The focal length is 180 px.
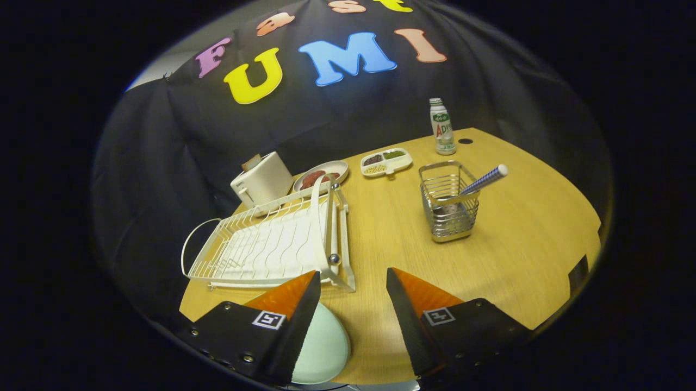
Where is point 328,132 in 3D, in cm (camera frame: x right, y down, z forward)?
(-10.8, -34.7, 70.5)

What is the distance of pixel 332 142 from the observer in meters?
0.730

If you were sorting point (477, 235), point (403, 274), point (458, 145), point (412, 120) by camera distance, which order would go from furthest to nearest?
point (412, 120)
point (458, 145)
point (477, 235)
point (403, 274)

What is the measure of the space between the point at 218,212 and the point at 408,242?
1064 mm

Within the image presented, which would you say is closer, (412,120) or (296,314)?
(296,314)

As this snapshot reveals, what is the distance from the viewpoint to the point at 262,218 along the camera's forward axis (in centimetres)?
51.4

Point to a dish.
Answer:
(321, 176)

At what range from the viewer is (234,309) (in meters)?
0.060

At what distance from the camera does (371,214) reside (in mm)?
379

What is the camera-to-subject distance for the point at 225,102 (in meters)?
0.567

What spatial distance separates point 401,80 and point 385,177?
1.765 ft

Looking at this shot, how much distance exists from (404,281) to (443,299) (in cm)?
3.5

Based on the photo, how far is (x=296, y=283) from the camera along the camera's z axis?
0.369 feet

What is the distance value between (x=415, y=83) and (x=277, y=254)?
87.6 cm

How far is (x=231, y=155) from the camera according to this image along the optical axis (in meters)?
0.728

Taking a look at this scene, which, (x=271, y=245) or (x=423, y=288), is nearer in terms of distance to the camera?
(x=423, y=288)

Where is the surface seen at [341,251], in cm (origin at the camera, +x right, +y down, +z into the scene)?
(-2.0, 9.7, 29.6)

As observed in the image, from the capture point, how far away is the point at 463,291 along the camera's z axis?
0.529ft
